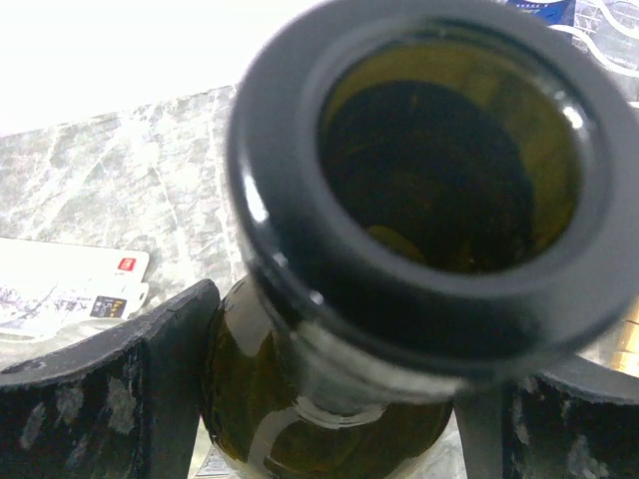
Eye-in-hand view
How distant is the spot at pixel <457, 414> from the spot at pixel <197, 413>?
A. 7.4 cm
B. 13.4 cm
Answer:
A.
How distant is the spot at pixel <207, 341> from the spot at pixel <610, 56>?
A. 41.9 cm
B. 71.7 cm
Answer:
A.
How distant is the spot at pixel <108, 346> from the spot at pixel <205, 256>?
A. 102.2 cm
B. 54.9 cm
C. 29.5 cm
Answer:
C.
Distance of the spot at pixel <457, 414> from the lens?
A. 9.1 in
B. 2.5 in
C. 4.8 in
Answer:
C.
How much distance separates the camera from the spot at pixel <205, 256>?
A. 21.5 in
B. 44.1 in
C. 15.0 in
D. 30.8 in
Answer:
C.
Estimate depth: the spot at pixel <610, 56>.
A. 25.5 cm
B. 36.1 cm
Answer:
B.
